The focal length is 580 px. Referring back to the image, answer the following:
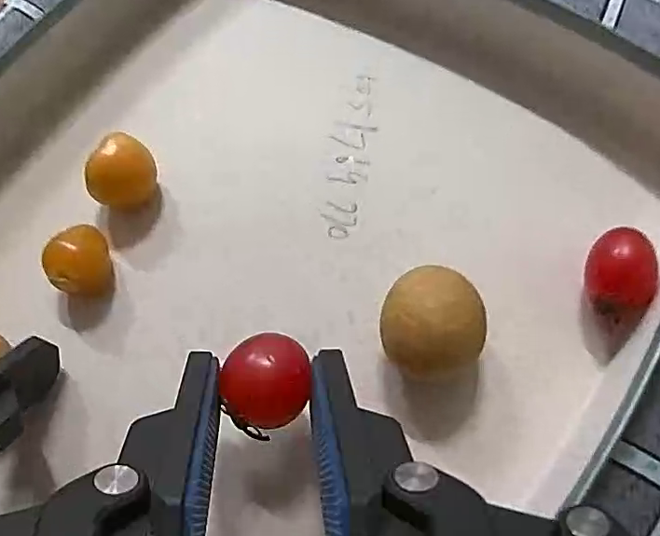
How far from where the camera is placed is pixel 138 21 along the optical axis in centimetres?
20.2

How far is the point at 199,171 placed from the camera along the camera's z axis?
0.174 metres

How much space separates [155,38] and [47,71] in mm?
45

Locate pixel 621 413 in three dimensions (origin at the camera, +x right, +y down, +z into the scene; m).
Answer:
(0.062, 0.031, 0.108)

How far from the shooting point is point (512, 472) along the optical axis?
0.133 meters

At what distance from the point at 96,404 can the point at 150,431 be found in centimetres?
7.0

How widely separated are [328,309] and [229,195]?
0.047 metres

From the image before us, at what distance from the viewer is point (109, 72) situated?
0.198 meters

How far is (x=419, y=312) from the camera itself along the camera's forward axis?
0.128 m

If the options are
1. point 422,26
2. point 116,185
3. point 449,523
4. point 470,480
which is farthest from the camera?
point 422,26

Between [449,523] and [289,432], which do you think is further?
[289,432]

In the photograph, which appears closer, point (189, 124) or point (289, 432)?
point (289, 432)

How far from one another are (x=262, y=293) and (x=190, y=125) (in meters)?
0.066

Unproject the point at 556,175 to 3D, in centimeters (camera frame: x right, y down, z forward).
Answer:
(6.8, -2.6, 16.2)

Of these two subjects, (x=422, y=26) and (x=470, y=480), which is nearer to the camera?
(x=470, y=480)

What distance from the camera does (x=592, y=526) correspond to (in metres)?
0.068

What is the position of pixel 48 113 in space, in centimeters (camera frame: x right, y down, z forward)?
(-10.4, -5.7, 18.9)

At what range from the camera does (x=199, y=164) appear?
175mm

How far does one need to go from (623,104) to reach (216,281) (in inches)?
5.21

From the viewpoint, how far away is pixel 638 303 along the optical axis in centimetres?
13.2

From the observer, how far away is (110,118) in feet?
0.618

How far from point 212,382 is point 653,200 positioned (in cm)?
13.8

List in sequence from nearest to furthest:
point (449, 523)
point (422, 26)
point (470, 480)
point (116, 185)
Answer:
point (449, 523) → point (470, 480) → point (116, 185) → point (422, 26)
